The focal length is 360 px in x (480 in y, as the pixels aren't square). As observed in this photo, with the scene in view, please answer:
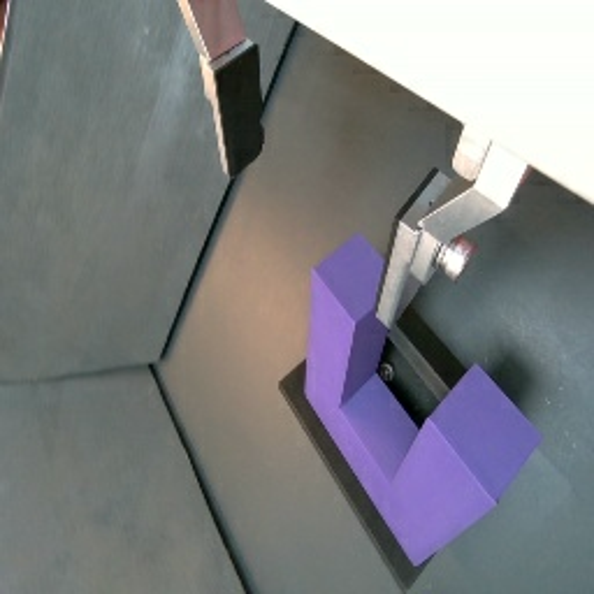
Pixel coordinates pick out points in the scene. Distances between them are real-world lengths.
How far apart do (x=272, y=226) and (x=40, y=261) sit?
0.808 feet

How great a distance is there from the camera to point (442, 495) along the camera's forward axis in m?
0.148

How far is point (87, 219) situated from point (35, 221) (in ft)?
0.173

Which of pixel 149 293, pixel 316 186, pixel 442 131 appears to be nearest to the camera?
pixel 442 131

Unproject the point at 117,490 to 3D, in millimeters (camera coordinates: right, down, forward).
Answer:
(-171, 144, 353)

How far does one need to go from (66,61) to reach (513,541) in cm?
41.6

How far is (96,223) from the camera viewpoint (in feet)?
1.145

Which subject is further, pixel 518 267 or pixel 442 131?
pixel 442 131

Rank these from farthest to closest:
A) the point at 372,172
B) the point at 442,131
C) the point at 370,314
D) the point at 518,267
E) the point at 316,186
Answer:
the point at 316,186 → the point at 372,172 → the point at 442,131 → the point at 518,267 → the point at 370,314

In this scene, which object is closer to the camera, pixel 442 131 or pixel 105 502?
pixel 442 131

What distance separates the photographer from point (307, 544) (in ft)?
0.921

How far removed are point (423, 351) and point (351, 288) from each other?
0.175ft

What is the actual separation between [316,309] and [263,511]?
187 millimetres

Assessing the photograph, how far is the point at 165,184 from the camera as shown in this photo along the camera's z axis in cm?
33.4

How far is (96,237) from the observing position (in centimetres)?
35.4

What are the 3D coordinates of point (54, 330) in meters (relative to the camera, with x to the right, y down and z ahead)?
(-0.256, 0.028, 0.390)

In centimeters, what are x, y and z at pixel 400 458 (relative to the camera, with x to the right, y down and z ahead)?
(5.9, 6.5, 19.3)

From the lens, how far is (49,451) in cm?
37.5

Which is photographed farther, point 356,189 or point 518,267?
point 356,189

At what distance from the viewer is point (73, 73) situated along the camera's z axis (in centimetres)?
30.7

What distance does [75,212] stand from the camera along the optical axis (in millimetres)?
346

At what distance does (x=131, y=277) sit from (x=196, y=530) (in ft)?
0.638

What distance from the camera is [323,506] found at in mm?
273
